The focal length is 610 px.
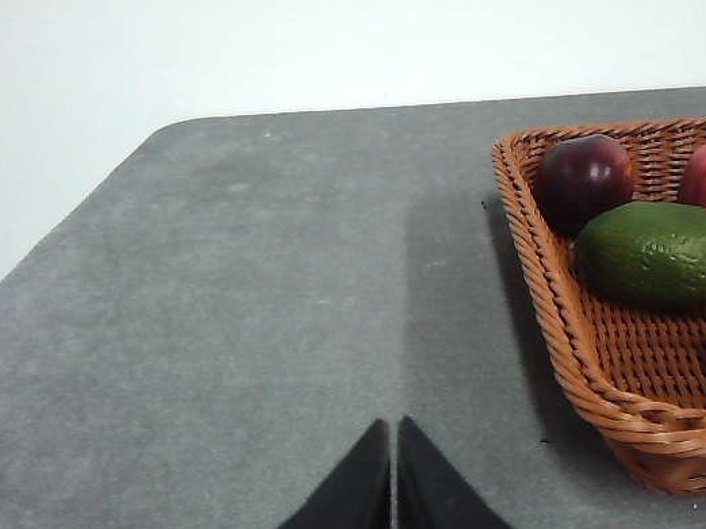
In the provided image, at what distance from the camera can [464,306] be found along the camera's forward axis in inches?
14.03

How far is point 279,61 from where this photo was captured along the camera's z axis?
2.270 ft

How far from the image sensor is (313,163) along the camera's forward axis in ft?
1.920

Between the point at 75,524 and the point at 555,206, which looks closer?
the point at 75,524

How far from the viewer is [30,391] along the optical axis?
0.330m

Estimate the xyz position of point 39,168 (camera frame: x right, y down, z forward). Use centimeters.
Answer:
(-36.9, -11.3, 76.4)

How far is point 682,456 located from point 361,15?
0.585 m

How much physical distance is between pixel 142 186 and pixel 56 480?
34.5 centimetres

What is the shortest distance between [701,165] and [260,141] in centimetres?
43.9

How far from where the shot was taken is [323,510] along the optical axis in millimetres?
86

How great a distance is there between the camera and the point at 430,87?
698mm

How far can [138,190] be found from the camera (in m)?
0.561

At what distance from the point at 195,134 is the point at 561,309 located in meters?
0.542

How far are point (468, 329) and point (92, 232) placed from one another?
12.27 inches

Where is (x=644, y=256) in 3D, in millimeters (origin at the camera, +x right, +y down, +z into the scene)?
(143, -4, 295)

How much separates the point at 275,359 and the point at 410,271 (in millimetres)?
112

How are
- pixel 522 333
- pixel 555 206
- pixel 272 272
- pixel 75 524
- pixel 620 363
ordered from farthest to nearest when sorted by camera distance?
pixel 272 272, pixel 555 206, pixel 522 333, pixel 620 363, pixel 75 524

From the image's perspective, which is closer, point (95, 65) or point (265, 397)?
point (265, 397)

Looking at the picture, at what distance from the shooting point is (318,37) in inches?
26.69

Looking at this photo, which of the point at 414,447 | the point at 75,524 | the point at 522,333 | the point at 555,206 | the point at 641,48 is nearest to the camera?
the point at 414,447

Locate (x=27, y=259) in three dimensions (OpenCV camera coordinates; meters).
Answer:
(-0.232, -0.003, 0.459)

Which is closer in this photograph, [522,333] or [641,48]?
[522,333]

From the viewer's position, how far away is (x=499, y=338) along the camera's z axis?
328 millimetres
